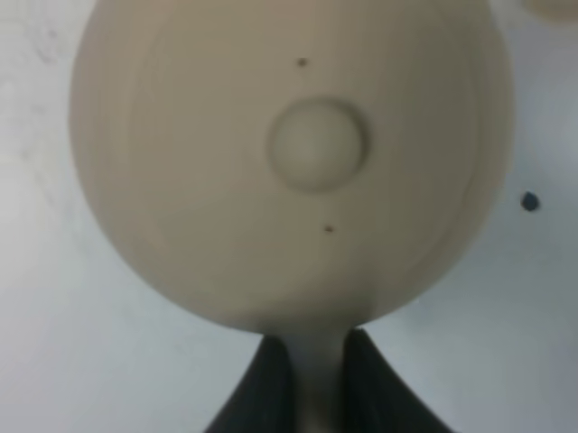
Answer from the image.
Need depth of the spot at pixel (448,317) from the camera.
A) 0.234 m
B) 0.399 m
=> A)
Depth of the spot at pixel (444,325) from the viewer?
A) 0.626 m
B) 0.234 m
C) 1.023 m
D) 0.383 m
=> B)
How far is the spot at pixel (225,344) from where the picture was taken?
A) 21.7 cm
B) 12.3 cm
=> A)
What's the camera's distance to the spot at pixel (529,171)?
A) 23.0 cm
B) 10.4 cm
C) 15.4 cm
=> A)
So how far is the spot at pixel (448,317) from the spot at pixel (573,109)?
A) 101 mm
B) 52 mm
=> A)
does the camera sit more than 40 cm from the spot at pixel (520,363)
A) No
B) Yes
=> A)
